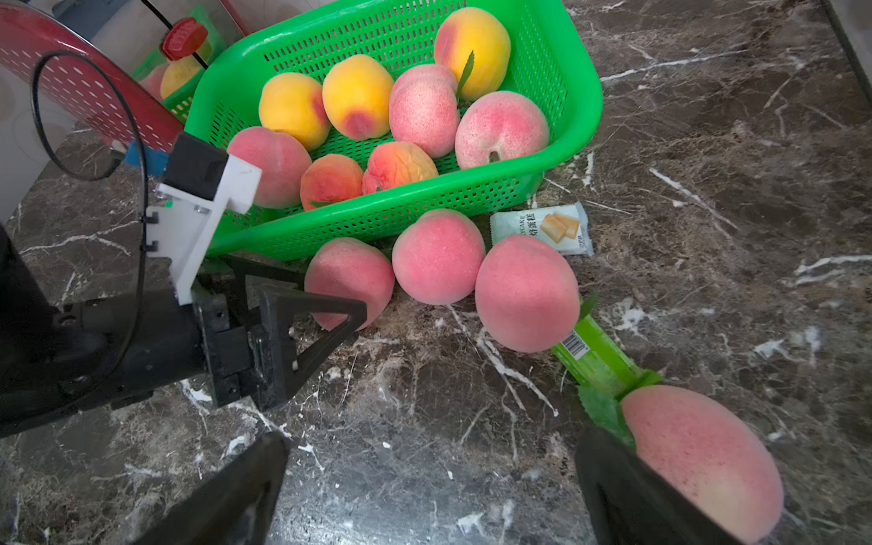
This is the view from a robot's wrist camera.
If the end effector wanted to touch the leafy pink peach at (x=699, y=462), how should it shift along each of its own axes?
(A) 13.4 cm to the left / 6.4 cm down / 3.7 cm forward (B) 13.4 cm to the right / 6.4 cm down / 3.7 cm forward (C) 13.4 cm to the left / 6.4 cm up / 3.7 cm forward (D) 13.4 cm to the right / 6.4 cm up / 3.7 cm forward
B
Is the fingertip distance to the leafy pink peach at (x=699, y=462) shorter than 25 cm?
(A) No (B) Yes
B
